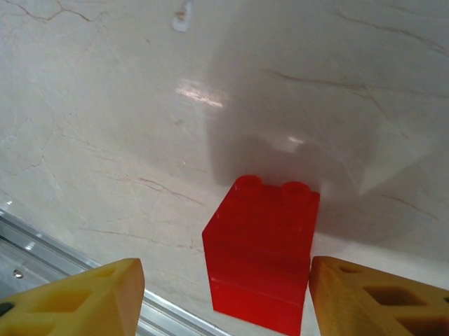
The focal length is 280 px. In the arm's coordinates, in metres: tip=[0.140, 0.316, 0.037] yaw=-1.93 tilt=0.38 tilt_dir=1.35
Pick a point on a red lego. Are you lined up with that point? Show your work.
Red lego: at (257, 236)
Where the gripper would land: (225, 272)
Error right in the image ≈ 0.010 m
Error up in the image ≈ 0.020 m
Image right, in the arm's axes = (cos(yaw), sin(yaw)) = (cos(-1.93), sin(-1.93)) = (-0.352, -0.936)
Image up, in the arm's axes = (-sin(yaw), cos(yaw)) = (0.936, -0.352)
Move = error right * image right + error up * image up = 0.010 * (-0.352, -0.936) + 0.020 * (0.936, -0.352) = (0.015, -0.016) m
New position = tip + move = (0.140, 0.316) + (0.015, -0.016) = (0.155, 0.300) m
Length of the move = sqrt(0.015^2 + (-0.016)^2) = 0.022 m
Lined up (within 0.02 m)? 0.022 >= 0.02, so no
